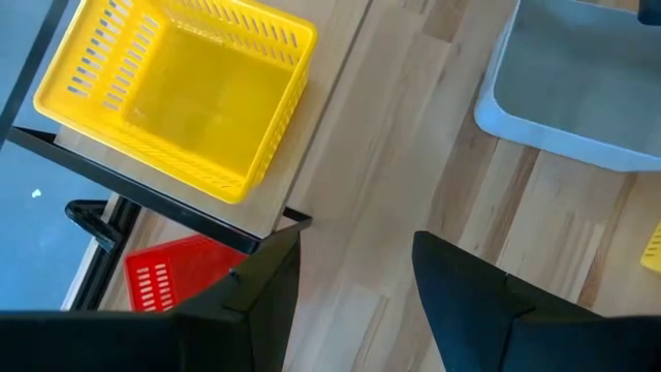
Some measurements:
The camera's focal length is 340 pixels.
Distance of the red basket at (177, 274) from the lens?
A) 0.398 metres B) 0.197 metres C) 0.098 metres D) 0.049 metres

A

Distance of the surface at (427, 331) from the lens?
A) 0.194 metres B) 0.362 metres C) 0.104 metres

B

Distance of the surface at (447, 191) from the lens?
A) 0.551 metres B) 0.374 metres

B

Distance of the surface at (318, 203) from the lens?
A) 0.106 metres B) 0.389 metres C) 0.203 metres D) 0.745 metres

B

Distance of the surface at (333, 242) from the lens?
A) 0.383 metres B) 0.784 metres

A

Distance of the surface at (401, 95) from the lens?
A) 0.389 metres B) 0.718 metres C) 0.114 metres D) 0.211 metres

A

